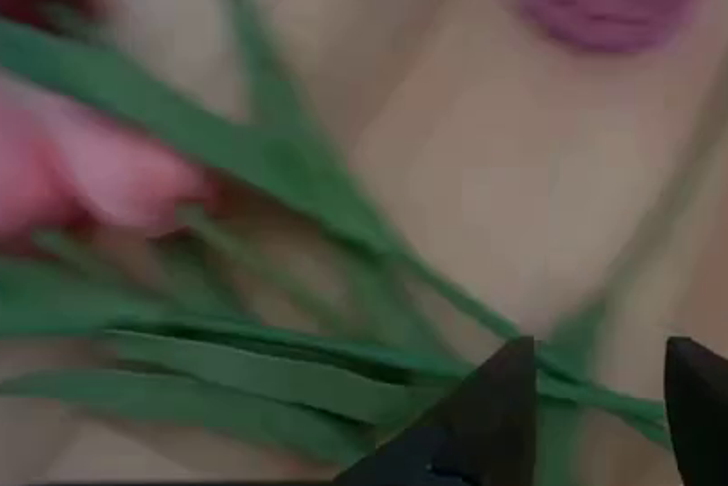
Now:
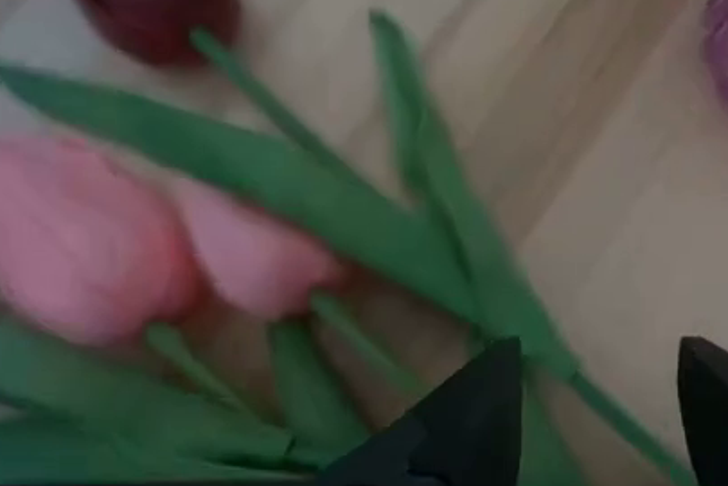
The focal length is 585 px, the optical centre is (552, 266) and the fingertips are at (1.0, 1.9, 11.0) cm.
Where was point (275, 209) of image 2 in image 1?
[126, 118]
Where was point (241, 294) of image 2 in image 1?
[117, 209]
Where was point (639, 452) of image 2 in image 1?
[475, 320]
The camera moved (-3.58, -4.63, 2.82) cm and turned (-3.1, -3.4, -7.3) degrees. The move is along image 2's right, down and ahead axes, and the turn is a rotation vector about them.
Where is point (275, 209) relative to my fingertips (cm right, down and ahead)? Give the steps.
In image 1: (126, 118)
Lens distortion: small
Corrected for the turn = (126, 118) rotated by (3.1, 3.4, 7.3) degrees = (193, 40)
Parallax in y = 40 - 209 = -169 px
Pixels from centre = 40 - 266 = -226 px
Depth = (focal length · move down - pixels from centre · move ahead) / parallax = (585 · (-4.63) - (-226) · 2.82) / (-169) = (-2708.55 - (-637.32)) / (-169) = -2071.23 / (-169) = 12.3 cm
Right of the camera = (x - centre x) · depth / focal length = (275 - 552) · 12.3 / 585 = -5.8 cm
Down from the camera = (y - centre y) · depth / focal length = (209 - 266) · 12.3 / 585 = -1.2 cm
Offset = (right, down, depth) - fingertips = (-5.8, -1.2, 12.3) - (1.0, 1.9, 11.0) = (-6.8, -3.1, 1.3) cm
Would closing now pinch that exact spot? no
